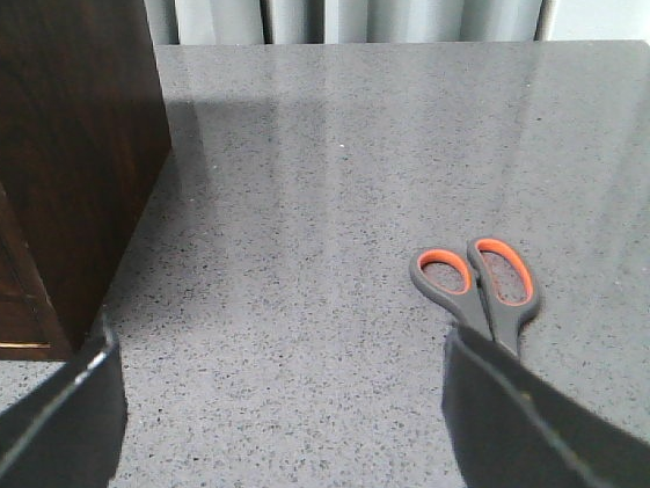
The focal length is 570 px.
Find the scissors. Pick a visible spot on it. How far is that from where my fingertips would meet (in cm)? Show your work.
Where the fingertips would meet: pixel (287, 371), depth ~ 11.7 cm
Scissors: pixel (479, 305), depth ~ 34.7 cm
Forward = object depth - fingertip depth = 34.7 - 11.7 = 23.0 cm
Right of the fingertips ~ 11.8 cm
Down from the fingertips ~ 2.2 cm
Distance = sqrt(forward**2 + right**2 + down**2) = sqrt(23.0**2 + 11.8**2 + 2.2**2) = 25.9 cm
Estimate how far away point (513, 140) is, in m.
0.51
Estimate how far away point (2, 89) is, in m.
0.26
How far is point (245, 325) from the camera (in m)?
0.36
